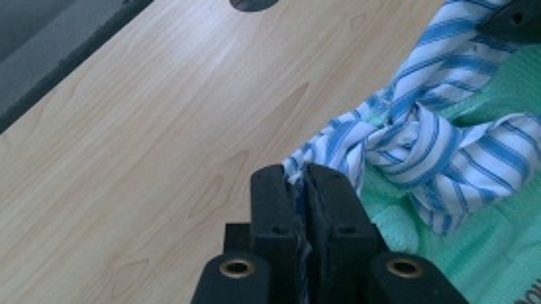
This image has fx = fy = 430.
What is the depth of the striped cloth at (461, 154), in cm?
12.6
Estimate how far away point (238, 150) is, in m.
0.30
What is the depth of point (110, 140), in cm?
32.5
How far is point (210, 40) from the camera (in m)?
0.36
